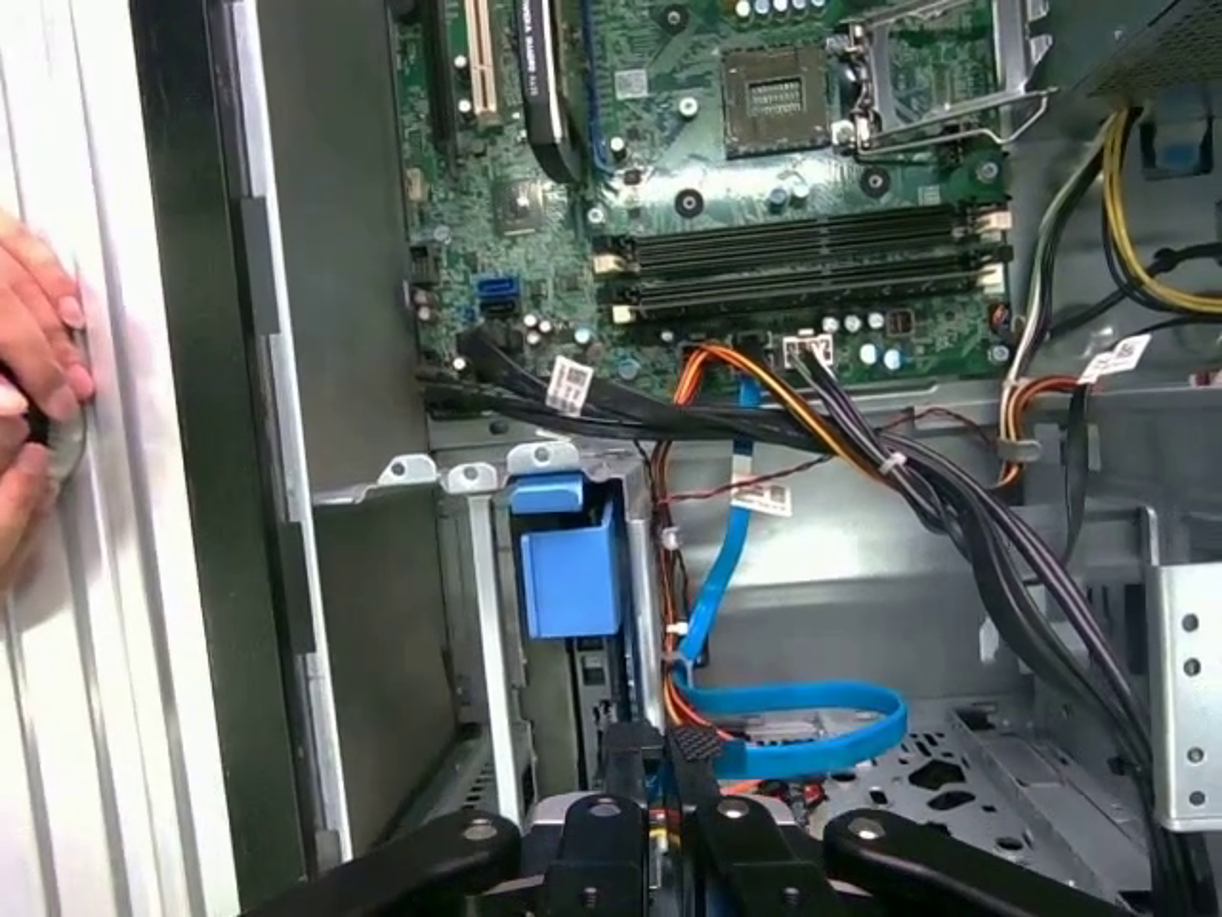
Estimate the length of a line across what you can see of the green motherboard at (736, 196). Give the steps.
Real size ≈ 24.6 cm
Edges: (405, 196), (1005, 196)
Apparent size = 1005 - 405 = 600 px
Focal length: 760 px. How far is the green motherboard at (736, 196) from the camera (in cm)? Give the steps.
Depth = focal length * real size / apparent size = 760 * 24.6 / 600 = 31.2 cm
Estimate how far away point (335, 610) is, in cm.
23.0
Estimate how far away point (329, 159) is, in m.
0.24
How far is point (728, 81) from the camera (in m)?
0.31
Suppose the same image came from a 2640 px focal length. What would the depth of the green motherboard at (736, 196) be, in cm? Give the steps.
Depth = focal length * real size / apparent size = 2640 * 24.6 / 600 = 108.2 cm
